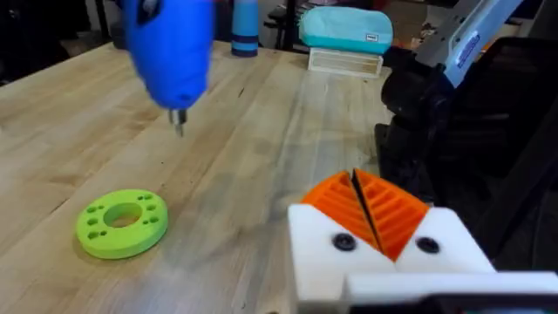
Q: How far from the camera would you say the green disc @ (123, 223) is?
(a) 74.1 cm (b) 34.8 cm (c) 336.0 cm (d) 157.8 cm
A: b
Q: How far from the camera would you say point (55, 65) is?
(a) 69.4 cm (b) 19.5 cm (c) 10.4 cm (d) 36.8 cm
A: a
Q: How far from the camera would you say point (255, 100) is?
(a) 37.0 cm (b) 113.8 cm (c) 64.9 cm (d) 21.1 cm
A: c
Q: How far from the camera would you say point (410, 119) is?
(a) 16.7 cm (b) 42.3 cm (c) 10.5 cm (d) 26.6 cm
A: b
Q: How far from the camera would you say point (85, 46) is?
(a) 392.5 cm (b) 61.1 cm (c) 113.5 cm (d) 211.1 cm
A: d
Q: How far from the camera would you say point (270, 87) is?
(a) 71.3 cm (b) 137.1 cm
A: a
